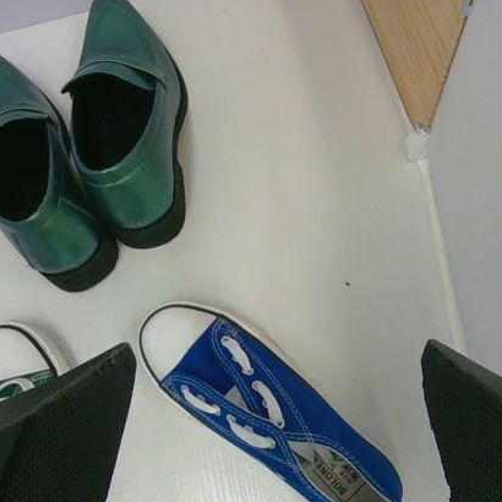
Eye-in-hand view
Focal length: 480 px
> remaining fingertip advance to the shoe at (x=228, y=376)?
108 millimeters
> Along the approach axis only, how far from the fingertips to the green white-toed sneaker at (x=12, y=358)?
129 millimeters
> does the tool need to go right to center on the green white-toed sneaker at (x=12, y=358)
no
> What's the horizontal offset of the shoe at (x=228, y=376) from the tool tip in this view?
left 39 millimeters
